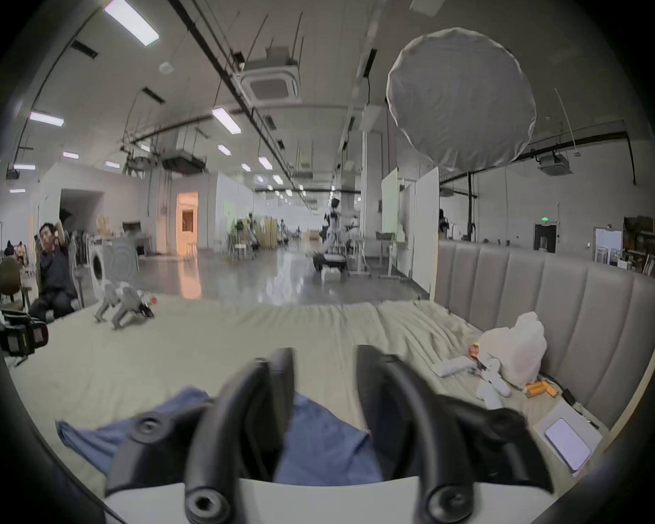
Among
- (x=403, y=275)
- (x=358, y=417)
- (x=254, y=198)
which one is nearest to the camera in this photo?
(x=358, y=417)

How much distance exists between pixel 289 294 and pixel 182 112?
21.376 ft

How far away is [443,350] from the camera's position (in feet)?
1.805

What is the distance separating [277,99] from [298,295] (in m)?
3.401

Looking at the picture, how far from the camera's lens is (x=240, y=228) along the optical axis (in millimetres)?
5825

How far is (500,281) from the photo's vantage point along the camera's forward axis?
1.810ft

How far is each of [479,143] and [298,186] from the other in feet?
23.882

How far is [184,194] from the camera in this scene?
19.556ft

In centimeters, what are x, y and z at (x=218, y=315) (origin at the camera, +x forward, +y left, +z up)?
(80.8, 49.3, -24.1)

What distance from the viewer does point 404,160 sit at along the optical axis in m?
5.997

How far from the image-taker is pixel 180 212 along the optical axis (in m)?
6.020

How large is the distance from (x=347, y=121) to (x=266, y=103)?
3054 millimetres

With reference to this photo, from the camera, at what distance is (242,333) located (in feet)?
2.211

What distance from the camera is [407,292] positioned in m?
2.889

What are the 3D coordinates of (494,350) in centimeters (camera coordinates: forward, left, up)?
(40.8, -47.8, -25.2)

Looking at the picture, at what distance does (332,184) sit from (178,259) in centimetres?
605.8

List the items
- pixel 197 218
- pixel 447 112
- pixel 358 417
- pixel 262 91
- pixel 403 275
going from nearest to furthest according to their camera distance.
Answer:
pixel 358 417, pixel 447 112, pixel 262 91, pixel 403 275, pixel 197 218

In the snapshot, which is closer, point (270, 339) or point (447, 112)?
point (270, 339)

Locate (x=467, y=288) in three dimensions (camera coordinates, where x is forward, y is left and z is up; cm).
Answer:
(73.8, -61.1, -11.4)

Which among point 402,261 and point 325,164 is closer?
point 402,261

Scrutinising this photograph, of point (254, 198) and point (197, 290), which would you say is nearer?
point (197, 290)

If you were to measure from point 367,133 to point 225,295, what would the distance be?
19.401 ft

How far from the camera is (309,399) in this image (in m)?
0.390
